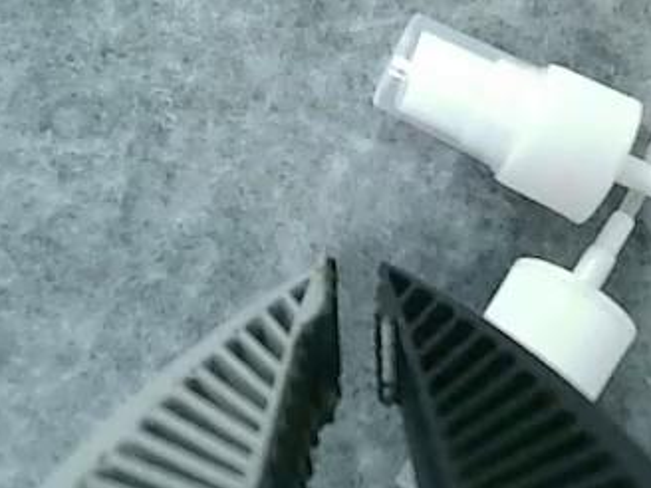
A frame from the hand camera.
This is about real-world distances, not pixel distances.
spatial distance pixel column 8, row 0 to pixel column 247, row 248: 0.056m.
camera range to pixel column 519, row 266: 0.141m.
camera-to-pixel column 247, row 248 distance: 0.150m.
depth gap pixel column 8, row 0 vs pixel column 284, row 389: 0.044m.
